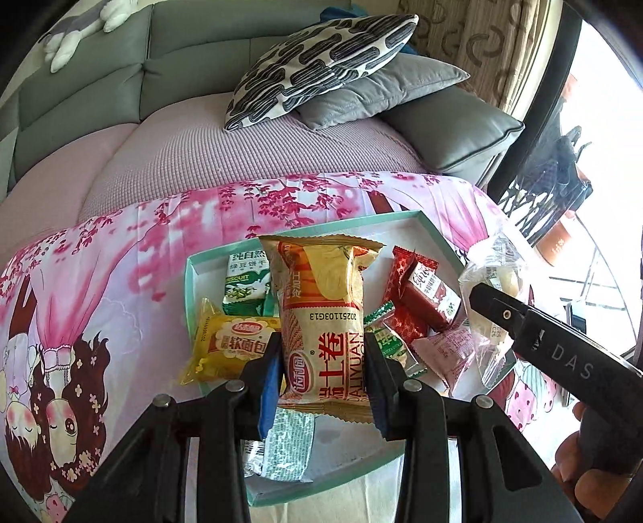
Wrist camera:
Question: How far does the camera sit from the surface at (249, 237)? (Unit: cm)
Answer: approx. 27.4 centimeters

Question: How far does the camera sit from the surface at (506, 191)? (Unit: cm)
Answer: approx. 93.4 centimeters

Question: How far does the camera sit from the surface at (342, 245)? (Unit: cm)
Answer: approx. 11.7 centimeters

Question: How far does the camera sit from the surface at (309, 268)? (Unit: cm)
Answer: approx. 10.8 centimeters

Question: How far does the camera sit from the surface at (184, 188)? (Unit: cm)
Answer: approx. 33.5 centimeters

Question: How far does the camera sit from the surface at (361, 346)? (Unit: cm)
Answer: approx. 10.0 centimeters

